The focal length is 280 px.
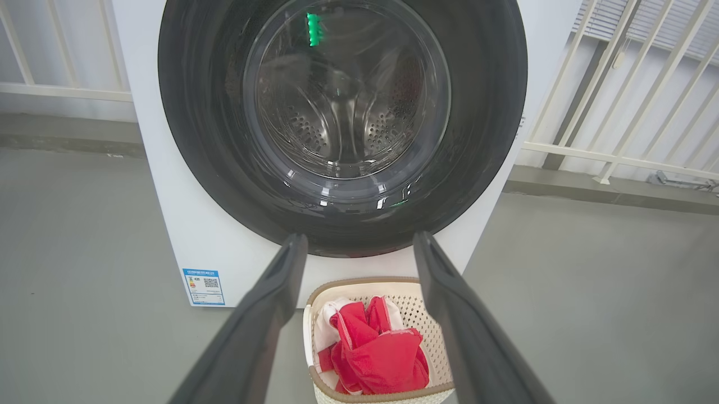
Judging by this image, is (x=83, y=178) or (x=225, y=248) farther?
(x=83, y=178)

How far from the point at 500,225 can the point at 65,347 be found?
1.25 metres

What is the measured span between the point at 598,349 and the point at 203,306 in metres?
0.94

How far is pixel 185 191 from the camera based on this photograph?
0.43 metres

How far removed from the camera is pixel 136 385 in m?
0.41

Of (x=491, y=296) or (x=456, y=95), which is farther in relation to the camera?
(x=491, y=296)

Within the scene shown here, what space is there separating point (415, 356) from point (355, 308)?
124 mm

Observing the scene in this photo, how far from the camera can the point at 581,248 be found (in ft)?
3.48

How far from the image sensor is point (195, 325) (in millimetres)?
511

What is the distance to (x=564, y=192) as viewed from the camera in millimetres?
1368

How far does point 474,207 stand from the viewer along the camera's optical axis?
0.46 m

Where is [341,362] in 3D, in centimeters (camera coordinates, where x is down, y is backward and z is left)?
(28.6, -46.2, 2.8)

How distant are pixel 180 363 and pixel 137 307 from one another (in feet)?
0.51

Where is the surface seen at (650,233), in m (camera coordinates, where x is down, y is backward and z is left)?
(0.193, -1.267, -1.426)

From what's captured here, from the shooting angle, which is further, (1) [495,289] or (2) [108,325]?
(1) [495,289]

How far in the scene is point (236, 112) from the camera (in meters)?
0.37

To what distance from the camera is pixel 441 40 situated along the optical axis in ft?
1.15

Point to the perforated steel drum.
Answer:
(343, 129)
